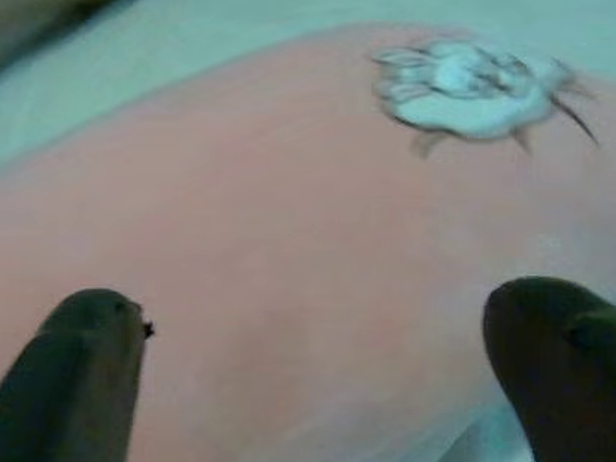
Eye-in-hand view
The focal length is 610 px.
In camera coordinates, pixel (288, 269) has a depth of eight inches.
From the viewpoint of this photo, pixel (294, 166) is nine inches away.
Pixel (87, 398) sits three inches from the camera.
In the depth comparison of pixel (364, 398) and pixel (136, 64), the closer one is pixel (364, 398).
